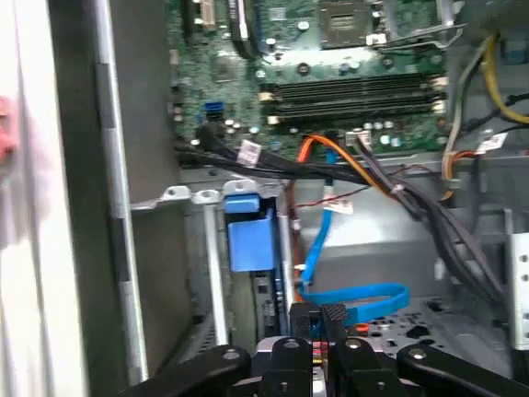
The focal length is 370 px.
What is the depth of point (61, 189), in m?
0.35
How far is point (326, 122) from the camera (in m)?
0.33
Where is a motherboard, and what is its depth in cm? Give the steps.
Pixel: (293, 46)
Opposite edges: (170, 56), (444, 56)
Span in pixels = 444 - 170 = 274 px
Actual span ≈ 25.0 cm
Distance from the camera = focal length × actual span / span in pixels = 370 × 25.0 / 274 = 33.8 cm
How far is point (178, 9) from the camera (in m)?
0.33
